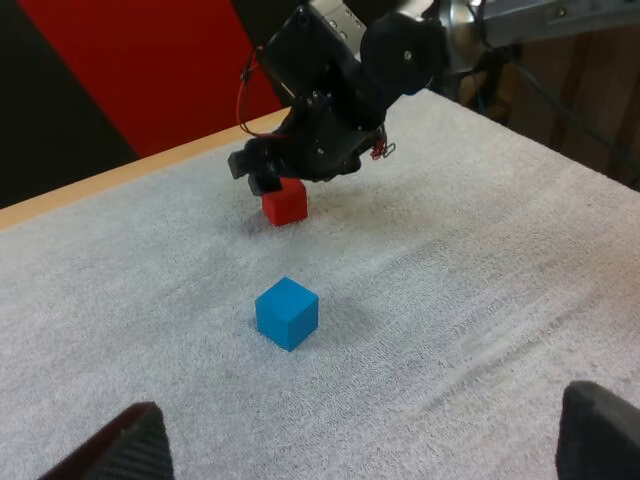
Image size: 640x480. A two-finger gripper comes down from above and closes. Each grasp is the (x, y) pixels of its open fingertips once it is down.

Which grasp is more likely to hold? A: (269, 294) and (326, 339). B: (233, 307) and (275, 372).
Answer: A

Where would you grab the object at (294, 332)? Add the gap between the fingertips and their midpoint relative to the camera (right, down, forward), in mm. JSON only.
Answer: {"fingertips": [[243, 334], [331, 309]], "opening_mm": 81, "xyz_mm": [-39, 62, 532]}

